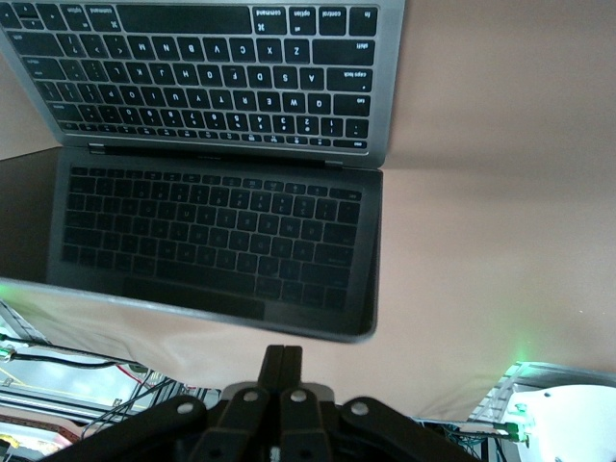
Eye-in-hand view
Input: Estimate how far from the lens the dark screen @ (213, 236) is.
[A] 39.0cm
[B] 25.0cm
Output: [B]
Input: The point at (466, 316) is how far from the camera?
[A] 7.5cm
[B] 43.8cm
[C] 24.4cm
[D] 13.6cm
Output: [B]
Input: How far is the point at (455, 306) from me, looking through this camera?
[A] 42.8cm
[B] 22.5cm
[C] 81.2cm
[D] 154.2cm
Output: [A]
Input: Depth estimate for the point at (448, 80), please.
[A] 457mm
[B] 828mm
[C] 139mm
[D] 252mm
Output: [D]
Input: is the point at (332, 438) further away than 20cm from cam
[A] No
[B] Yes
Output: [A]
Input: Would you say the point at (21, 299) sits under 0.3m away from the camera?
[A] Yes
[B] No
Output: [B]
